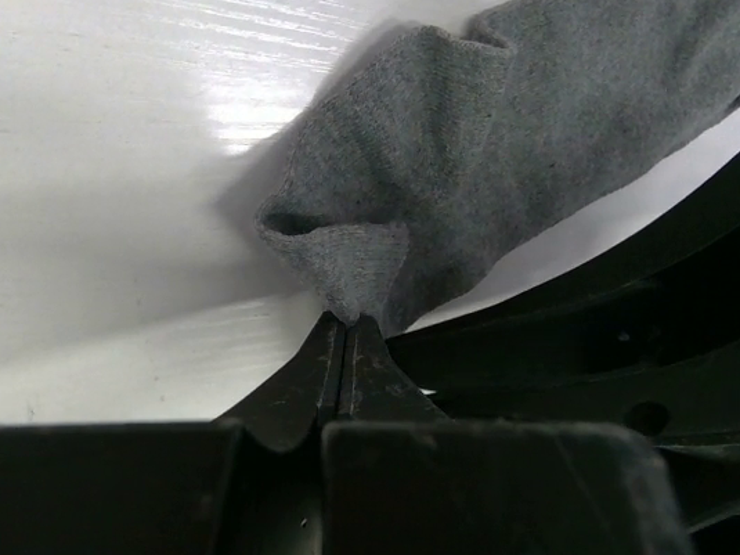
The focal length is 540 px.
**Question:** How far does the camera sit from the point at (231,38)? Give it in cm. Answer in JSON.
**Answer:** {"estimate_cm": 11.3}

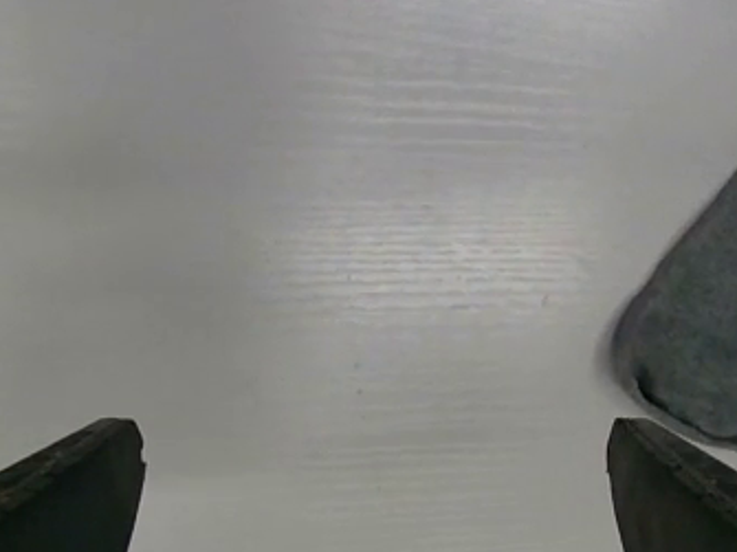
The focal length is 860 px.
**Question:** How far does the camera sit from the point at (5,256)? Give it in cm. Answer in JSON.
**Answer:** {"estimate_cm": 20.8}

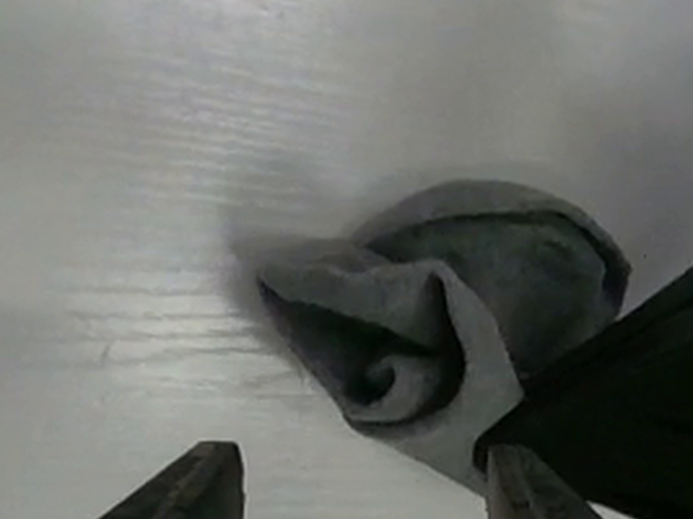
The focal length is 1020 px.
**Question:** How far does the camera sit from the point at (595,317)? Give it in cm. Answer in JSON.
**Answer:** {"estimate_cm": 25.3}

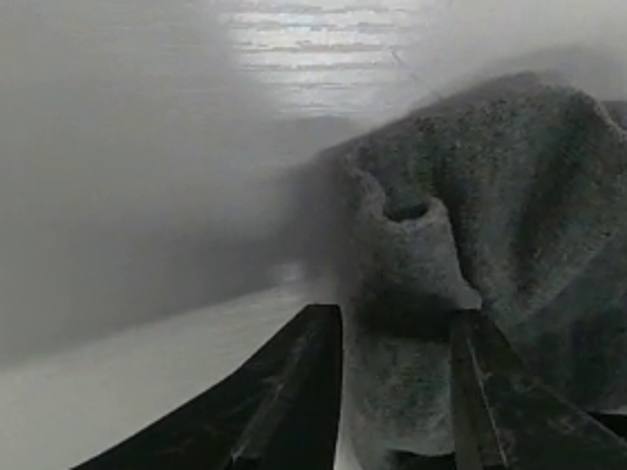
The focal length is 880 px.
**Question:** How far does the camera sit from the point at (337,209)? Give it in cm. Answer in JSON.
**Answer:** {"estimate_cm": 15.7}

